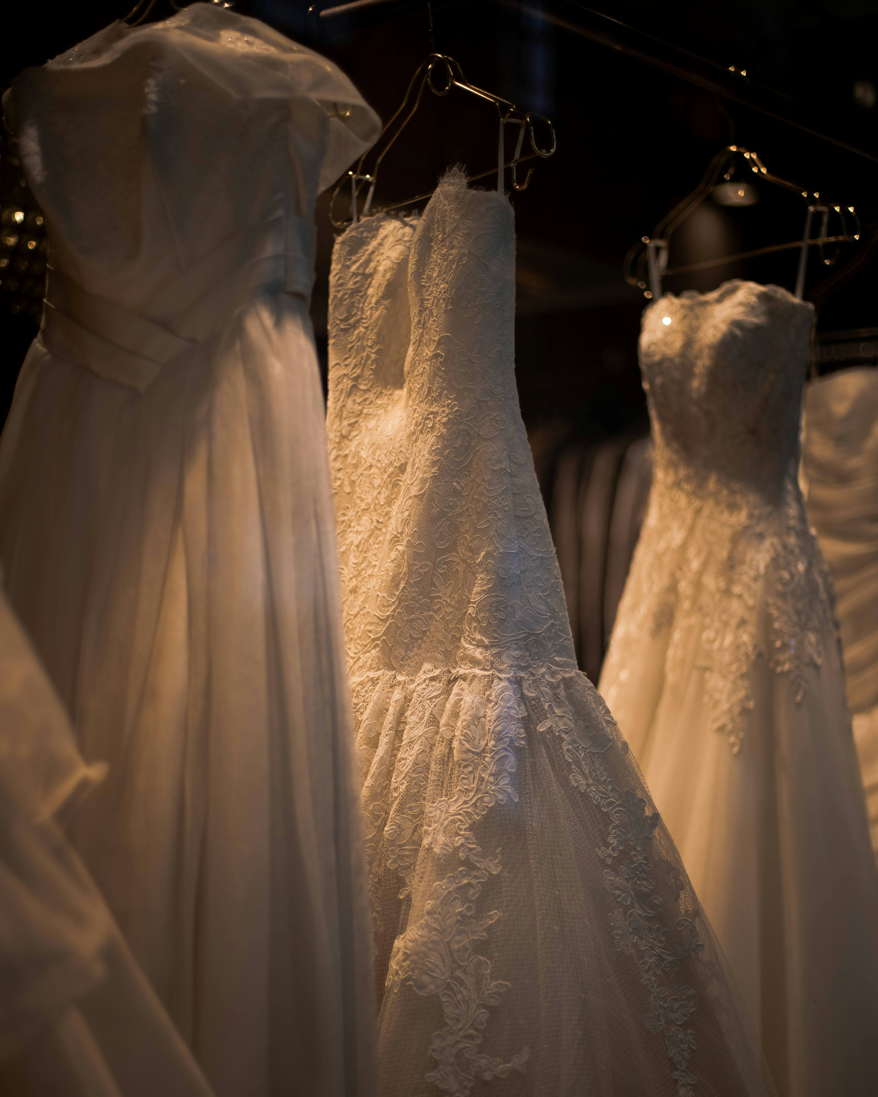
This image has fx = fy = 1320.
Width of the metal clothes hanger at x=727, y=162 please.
About 0.43 m.

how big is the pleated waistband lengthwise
About 0.32 m.

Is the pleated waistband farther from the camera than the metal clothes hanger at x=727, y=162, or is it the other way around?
The metal clothes hanger.

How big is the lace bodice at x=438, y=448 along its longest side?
About 0.63 m.

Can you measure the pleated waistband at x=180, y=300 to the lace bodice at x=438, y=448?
About 0.39 m.

